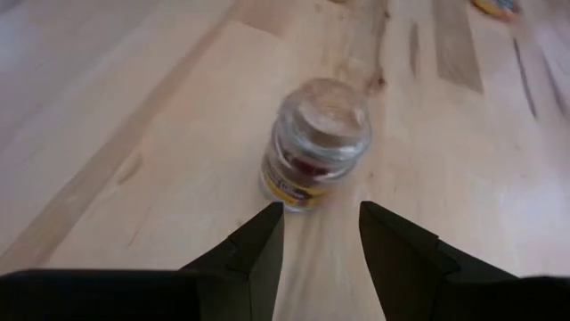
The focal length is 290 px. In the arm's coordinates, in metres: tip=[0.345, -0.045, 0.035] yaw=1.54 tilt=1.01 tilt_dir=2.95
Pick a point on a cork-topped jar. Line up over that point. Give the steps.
Cork-topped jar: at (319, 141)
Going straight down, the gripper lands at: (290, 248)
Offset right in the picture: about -0.002 m
Offset up in the picture: about 0.023 m
Picture right, in the arm's axes = (cos(yaw), sin(yaw)) = (cos(1.54), sin(1.54)) = (0.031, 1.000)
Picture up, in the arm's axes = (-sin(yaw), cos(yaw)) = (-1.000, 0.031)
Move = offset right * picture right + offset up * picture up = -0.002 * (0.031, 1.000) + 0.023 * (-1.000, 0.031) = (-0.023, -0.001) m
Target = tip + move = (0.345, -0.045) + (-0.023, -0.001) = (0.322, -0.046) m
Distance to move = sqrt((-0.023)^2 + (-0.001)^2) = 0.023 m
Lined up to begin with (within 0.02 m)? 0.023 >= 0.02, so no
